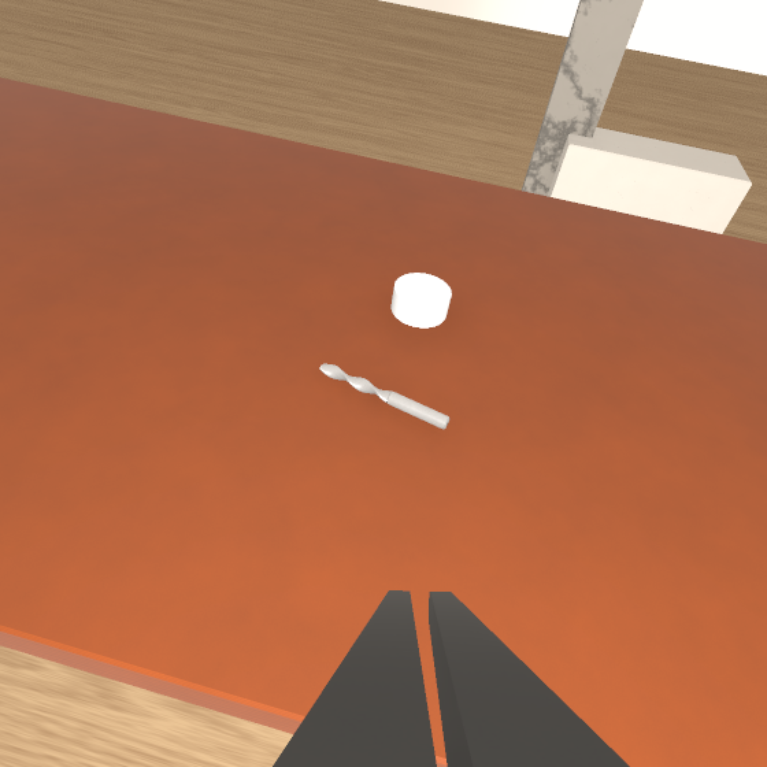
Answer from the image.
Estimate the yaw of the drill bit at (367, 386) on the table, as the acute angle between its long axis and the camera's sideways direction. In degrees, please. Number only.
27

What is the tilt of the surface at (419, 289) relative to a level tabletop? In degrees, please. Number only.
0

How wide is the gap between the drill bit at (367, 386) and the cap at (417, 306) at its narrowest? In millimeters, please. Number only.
82

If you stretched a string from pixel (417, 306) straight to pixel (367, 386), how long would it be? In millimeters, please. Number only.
91

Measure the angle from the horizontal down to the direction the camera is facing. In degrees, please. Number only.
45

